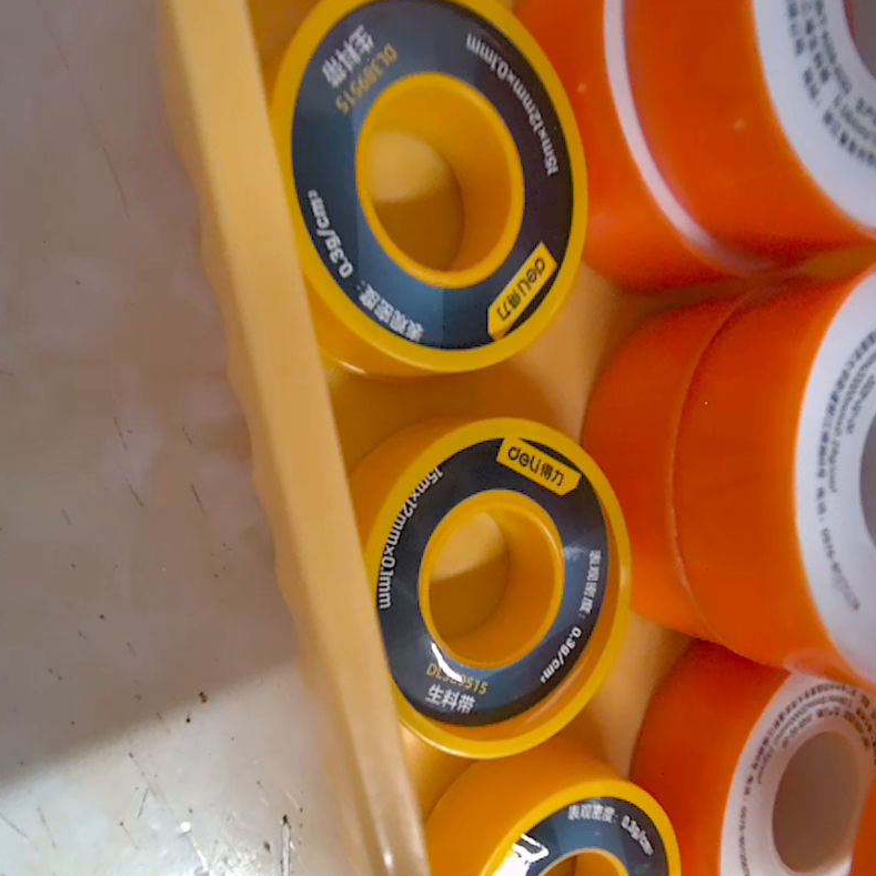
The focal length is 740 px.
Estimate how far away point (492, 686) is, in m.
0.131
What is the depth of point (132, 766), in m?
0.120
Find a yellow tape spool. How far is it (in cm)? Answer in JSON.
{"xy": [495, 549], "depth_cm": 14.1}
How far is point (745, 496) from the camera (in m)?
0.122
